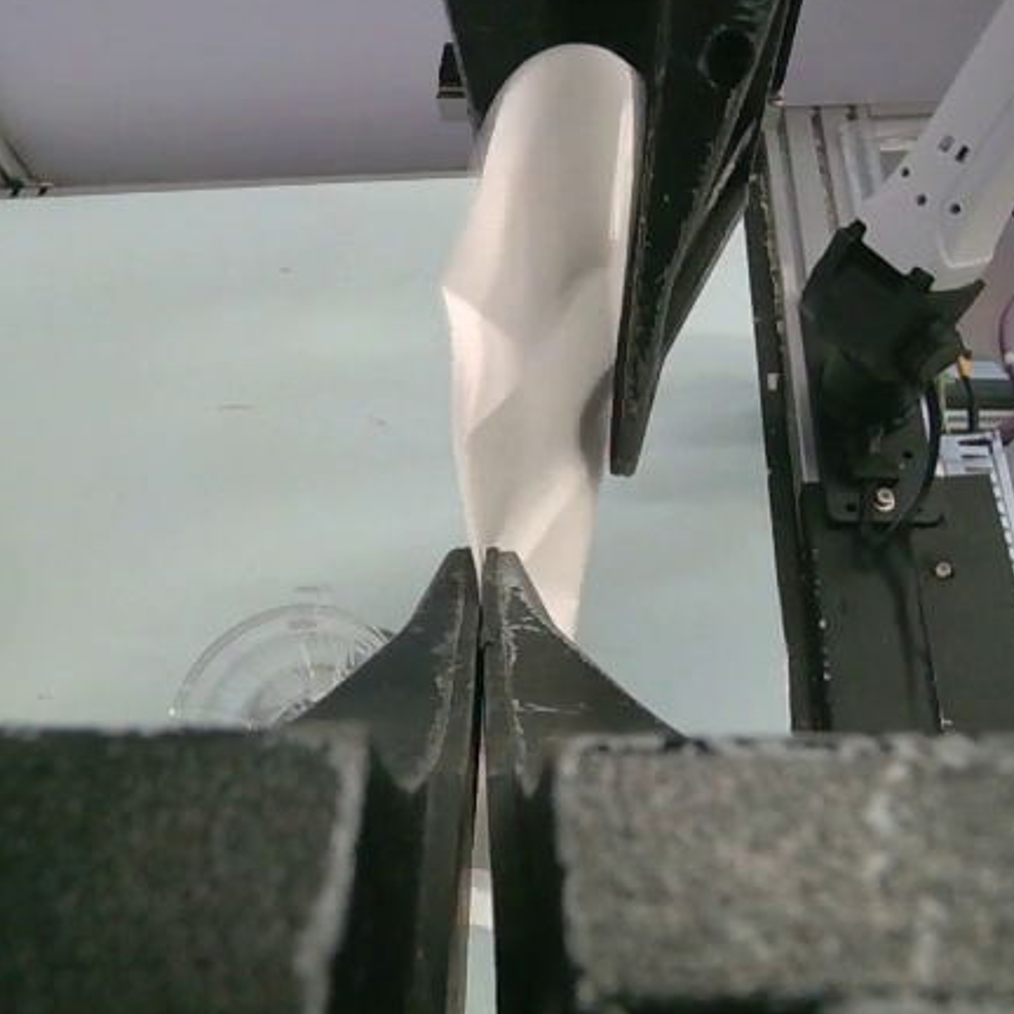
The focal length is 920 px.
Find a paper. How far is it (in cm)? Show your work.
Position in the image: (536, 278)
Opposite edges: (506, 547), (560, 48)
Size in pixels = √((560 − 506)² + (547 − 48)²) = 502 px
Actual size ≈ 7.7 cm
Depth = focal length × actual size / size in pixels = 920 × 7.7 / 502 = 14.1 cm
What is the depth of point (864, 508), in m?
0.578
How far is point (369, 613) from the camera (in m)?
0.595
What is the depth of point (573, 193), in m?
0.147
